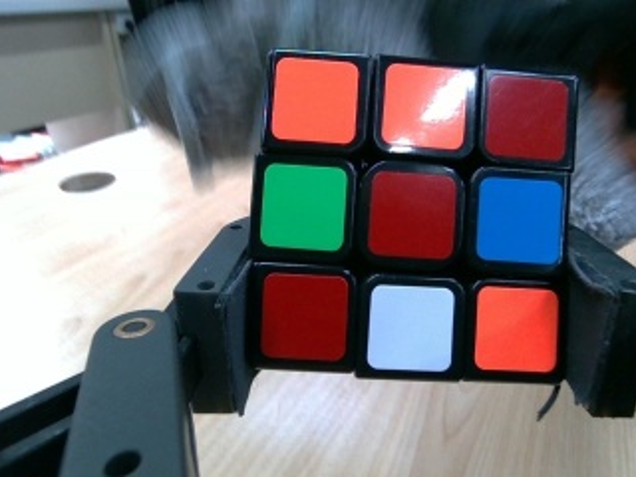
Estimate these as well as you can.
Q: Please tell me the depth of pixel (430, 452) as seen from the camera.
(A) 20 cm
(B) 55 cm
(C) 92 cm
(D) 33 cm
A: (A) 20 cm
Q: Please tell me the depth of pixel (221, 360) as seen from the camera.
(A) 14 cm
(B) 7 cm
A: (B) 7 cm
Q: Please tell me the depth of pixel (332, 90) as seen from the camera.
(A) 8 cm
(B) 31 cm
(C) 19 cm
(D) 12 cm
A: (A) 8 cm
